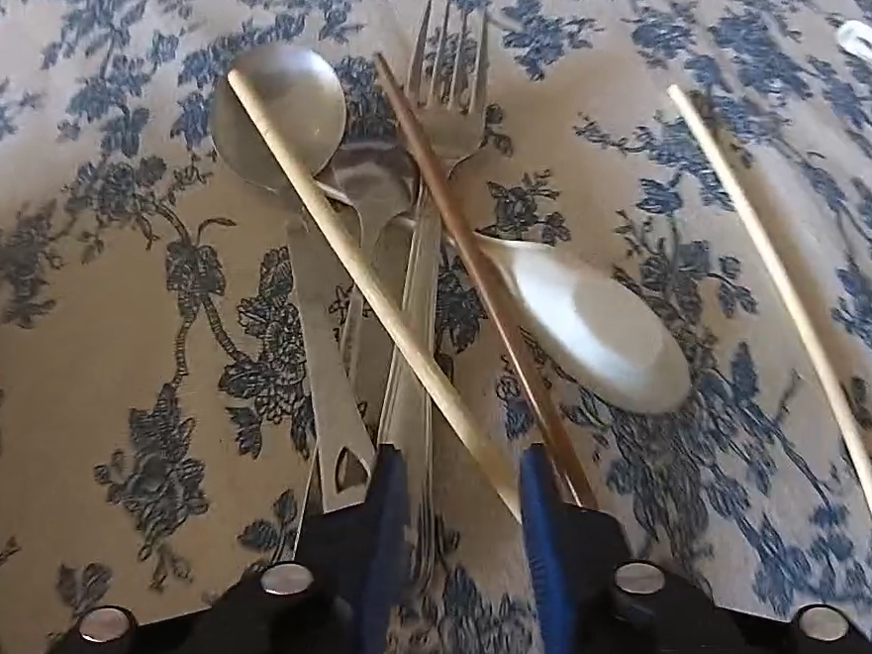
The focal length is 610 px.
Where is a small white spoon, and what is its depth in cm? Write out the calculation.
Pixel: (600, 328)
Edges: (510, 241), (676, 408)
Span in the image = √((676 - 510)² + (408 - 241)²) = 235 px
Physical span ≈ 6.4 cm
Distance = focal length · physical span / span in the image = 610 · 6.4 / 235 = 16.6 cm
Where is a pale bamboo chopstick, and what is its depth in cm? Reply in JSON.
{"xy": [676, 95], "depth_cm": 21.7}
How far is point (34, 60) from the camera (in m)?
0.196
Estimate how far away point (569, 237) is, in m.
0.183
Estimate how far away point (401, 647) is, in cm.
12.5
